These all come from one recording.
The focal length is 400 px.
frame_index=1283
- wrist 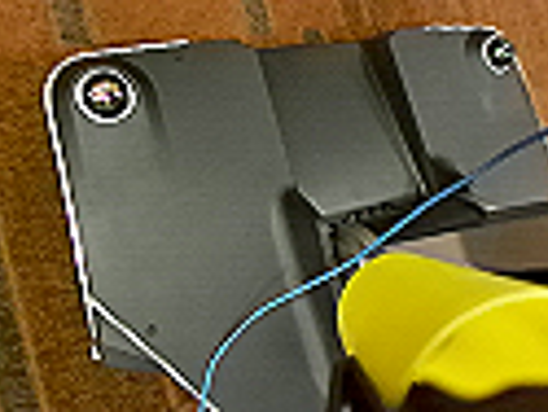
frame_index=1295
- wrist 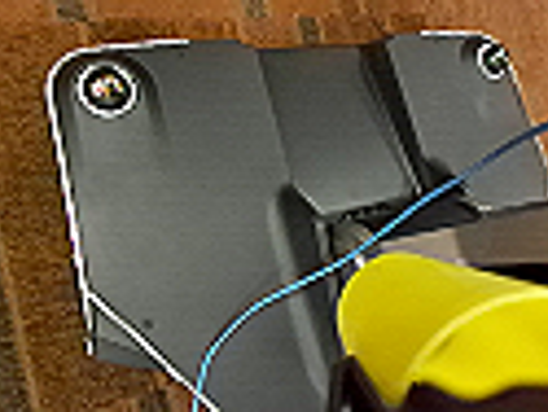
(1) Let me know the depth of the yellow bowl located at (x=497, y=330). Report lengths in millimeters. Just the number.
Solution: 140
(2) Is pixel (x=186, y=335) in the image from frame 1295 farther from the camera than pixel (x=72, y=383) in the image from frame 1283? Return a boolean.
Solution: False
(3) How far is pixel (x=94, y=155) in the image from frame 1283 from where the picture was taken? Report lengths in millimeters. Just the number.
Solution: 394
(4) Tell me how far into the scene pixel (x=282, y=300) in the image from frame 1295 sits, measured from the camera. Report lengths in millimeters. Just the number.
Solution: 397
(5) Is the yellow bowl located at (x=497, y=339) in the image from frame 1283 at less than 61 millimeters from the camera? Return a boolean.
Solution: False
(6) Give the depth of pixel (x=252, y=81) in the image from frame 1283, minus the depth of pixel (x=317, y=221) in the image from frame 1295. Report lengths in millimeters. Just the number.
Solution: 64
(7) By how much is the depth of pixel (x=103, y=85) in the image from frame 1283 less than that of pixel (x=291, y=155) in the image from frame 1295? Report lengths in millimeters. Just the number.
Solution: 91
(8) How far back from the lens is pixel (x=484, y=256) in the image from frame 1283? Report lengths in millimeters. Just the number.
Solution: 251
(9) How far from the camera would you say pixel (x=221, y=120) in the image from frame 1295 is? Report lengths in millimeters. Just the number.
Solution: 440
